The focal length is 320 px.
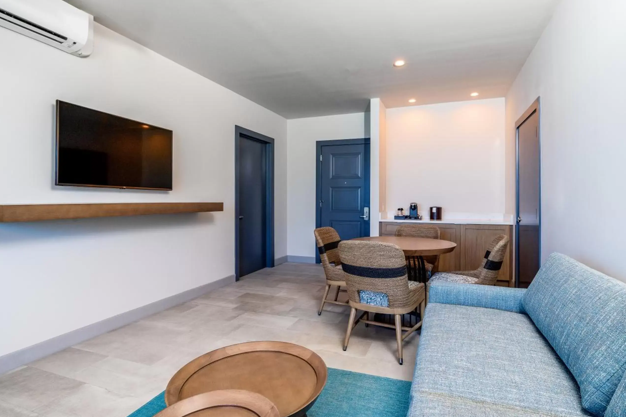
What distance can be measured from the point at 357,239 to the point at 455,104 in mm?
3357

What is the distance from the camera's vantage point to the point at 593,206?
190 centimetres

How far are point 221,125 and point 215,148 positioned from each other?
365 mm

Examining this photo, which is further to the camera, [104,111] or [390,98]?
[390,98]

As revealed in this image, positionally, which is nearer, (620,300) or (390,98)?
(620,300)

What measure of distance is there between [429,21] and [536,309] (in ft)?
7.90

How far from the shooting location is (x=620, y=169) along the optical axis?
1592 mm

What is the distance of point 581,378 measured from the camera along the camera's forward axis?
1155 millimetres

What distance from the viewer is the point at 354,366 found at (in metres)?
2.37

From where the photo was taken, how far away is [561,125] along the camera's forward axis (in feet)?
7.79

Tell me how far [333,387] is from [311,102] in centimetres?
418

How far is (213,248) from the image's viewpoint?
4441 mm

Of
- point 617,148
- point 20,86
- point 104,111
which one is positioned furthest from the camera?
point 104,111

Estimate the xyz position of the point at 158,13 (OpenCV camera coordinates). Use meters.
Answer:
(-1.29, -1.64, 2.70)

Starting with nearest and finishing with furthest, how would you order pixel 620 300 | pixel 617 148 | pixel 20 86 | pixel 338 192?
pixel 620 300 → pixel 617 148 → pixel 20 86 → pixel 338 192

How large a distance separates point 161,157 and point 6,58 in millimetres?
1364

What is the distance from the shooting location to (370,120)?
5114mm

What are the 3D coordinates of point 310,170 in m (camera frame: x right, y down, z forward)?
(-0.03, -0.73, 6.14)

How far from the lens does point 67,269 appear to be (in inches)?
108

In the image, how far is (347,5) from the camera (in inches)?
99.4

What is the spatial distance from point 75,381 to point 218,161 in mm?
2852

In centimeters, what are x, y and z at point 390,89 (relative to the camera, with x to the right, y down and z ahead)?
(111, -171, 450)
